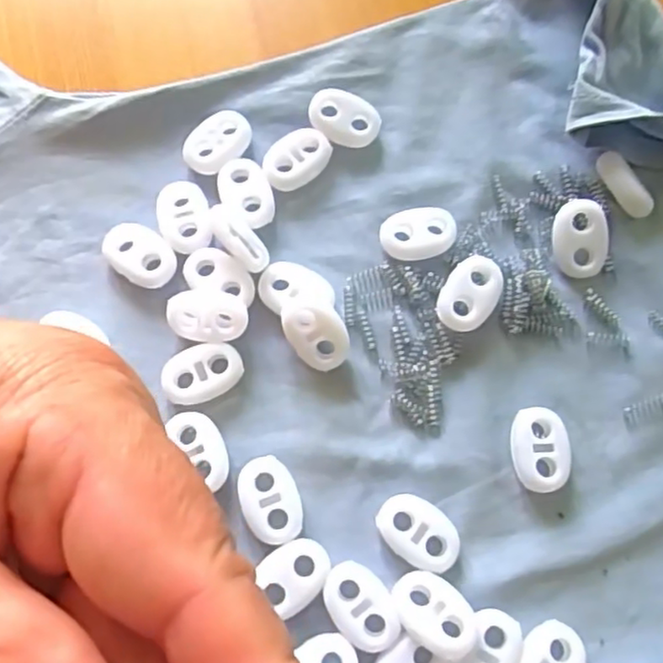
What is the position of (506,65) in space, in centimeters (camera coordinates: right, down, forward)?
(5.6, -8.6, 21.4)

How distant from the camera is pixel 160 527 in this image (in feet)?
0.308

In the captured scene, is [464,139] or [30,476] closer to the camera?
[30,476]

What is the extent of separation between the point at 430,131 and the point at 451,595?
0.445 ft

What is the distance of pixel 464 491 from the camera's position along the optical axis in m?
0.178

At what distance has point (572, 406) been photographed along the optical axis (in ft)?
0.612

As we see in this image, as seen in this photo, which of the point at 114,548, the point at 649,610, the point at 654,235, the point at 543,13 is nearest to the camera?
the point at 114,548

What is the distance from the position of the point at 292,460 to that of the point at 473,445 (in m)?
0.049

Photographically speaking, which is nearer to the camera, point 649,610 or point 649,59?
point 649,610

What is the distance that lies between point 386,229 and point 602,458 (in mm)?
88

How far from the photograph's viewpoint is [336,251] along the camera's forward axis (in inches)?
7.77

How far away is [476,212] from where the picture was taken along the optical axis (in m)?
0.200

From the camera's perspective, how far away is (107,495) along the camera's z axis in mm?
93

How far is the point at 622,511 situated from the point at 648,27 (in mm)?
144

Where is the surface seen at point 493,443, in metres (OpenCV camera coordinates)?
(0.044, 0.031, 0.181)

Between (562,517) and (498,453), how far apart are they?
0.024 m

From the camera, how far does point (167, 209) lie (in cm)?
19.3

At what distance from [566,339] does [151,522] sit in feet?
0.449

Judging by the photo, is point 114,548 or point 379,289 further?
point 379,289

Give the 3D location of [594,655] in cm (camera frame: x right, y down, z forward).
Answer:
(6.7, 8.2, 16.9)

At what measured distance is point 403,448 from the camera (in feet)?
0.594

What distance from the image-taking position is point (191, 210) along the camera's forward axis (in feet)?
0.630

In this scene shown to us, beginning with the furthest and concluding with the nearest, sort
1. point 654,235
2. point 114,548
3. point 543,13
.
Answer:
1. point 543,13
2. point 654,235
3. point 114,548
